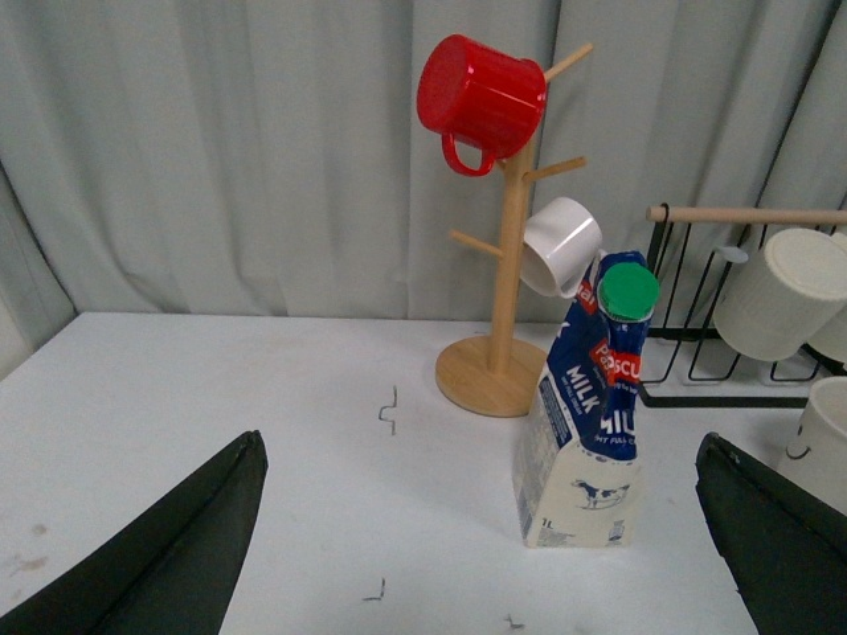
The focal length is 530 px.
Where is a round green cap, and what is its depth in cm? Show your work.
Location: (627, 285)
Opposite edges: (602, 279), (654, 305)
Size in the image = √((654 - 602)² + (305 - 279)²) = 58 px
Actual size ≈ 3.0 cm
Distance = focal length · actual size / size in the image = 530 · 3.0 / 58 = 27.4 cm
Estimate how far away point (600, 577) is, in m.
0.357
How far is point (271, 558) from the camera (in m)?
0.366
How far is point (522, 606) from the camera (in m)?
0.340
